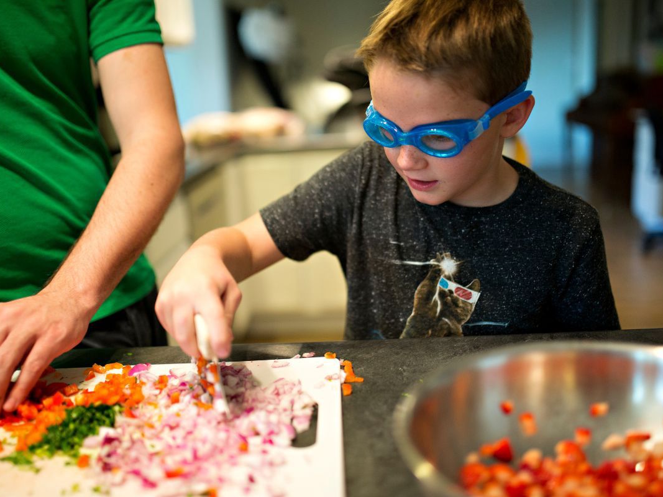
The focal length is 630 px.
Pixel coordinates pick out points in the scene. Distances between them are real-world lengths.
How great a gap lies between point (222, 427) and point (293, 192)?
1.81 ft

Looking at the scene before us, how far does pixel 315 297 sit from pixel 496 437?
2676mm

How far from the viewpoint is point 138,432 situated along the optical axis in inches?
29.3

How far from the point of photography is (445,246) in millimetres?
1093

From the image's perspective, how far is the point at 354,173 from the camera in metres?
1.19

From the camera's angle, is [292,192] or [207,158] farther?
[207,158]

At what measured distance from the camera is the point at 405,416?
0.56 meters

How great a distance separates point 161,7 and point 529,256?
7.85ft

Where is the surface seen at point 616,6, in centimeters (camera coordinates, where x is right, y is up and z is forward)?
(367, 312, 813)

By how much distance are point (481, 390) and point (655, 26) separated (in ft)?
26.3

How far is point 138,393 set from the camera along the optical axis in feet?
2.68

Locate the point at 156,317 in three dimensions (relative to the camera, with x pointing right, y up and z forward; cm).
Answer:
(-35, -14, 126)

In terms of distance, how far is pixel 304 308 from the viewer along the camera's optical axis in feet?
11.0

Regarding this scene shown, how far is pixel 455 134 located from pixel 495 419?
14.9 inches

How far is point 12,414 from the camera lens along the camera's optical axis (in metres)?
0.81

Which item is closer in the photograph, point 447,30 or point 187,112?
point 447,30

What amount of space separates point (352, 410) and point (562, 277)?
0.49m

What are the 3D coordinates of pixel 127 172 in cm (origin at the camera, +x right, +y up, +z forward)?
(-33, 12, 104)

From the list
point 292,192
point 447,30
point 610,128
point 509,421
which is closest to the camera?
point 509,421

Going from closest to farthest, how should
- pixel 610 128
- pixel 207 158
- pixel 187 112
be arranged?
pixel 207 158, pixel 187 112, pixel 610 128

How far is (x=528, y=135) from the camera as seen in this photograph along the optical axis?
28.8 ft

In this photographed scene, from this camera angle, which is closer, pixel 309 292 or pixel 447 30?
pixel 447 30

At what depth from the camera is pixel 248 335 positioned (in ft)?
11.1
